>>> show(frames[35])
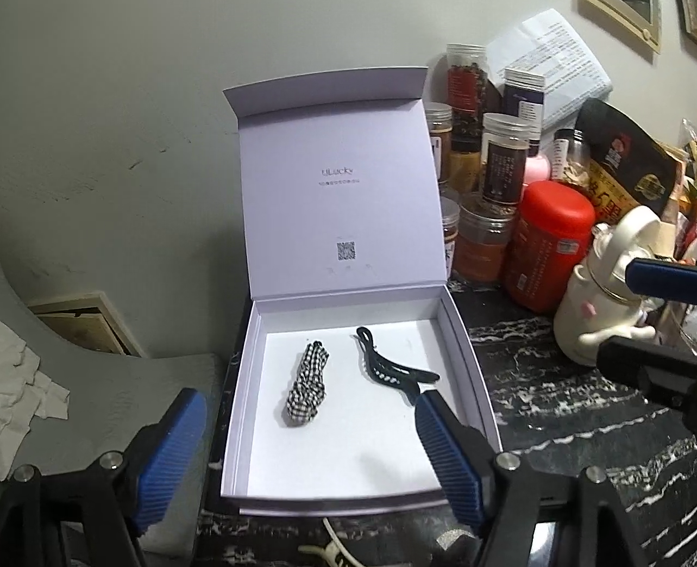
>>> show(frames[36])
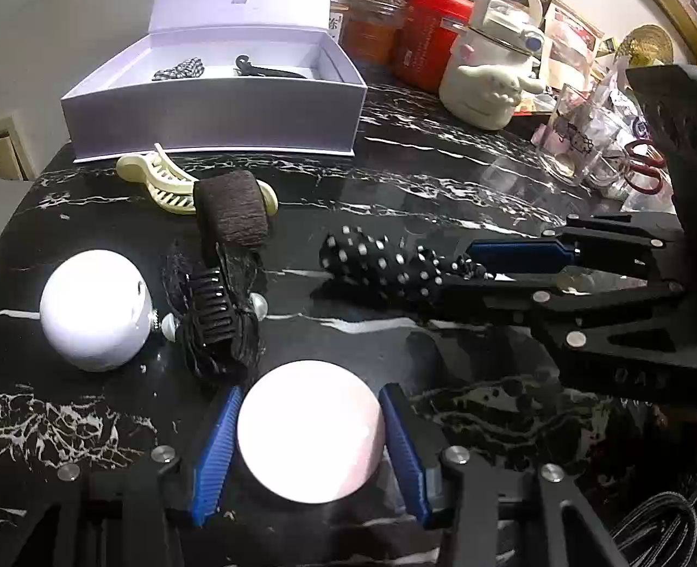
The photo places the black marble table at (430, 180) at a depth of 24.8 centimetres.
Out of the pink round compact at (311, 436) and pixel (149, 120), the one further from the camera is pixel (149, 120).
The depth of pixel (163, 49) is 28.9 centimetres.
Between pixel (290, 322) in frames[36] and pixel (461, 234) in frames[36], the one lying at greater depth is pixel (461, 234) in frames[36].
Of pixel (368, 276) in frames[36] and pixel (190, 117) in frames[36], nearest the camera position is pixel (368, 276) in frames[36].
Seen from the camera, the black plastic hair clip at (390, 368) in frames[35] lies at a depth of 33.4 centimetres.
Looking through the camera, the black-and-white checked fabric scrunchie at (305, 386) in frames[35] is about 31.4 centimetres away.
